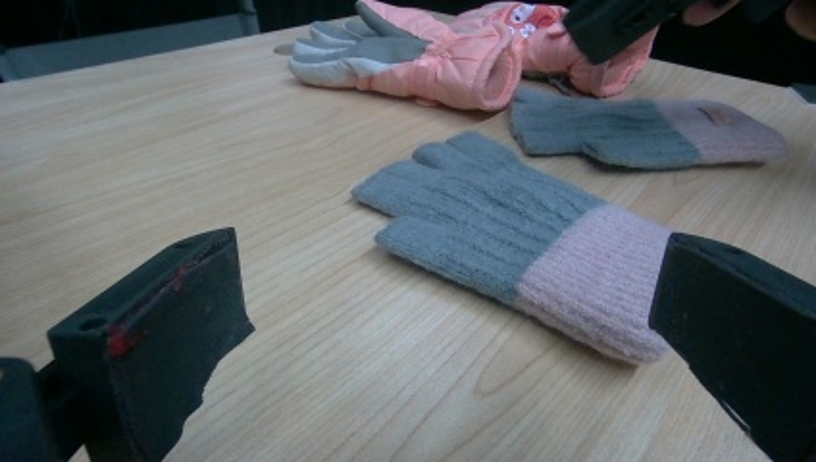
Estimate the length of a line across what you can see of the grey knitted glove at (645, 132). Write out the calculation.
Real span ≈ 17.0 cm
Edge pixels: (510, 122), (786, 143)
Span in the image = √((786 - 510)² + (143 - 122)²) = 277 px
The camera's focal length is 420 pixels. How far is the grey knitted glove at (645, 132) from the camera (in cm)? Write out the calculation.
Depth = focal length · real span / span in the image = 420 · 17.0 / 277 = 25.8 cm
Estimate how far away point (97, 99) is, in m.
0.34
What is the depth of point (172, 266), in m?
0.07
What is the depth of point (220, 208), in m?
0.22
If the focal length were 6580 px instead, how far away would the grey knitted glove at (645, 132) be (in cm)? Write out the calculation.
Depth = focal length · real span / span in the image = 6580 · 17.0 / 277 = 403.8 cm
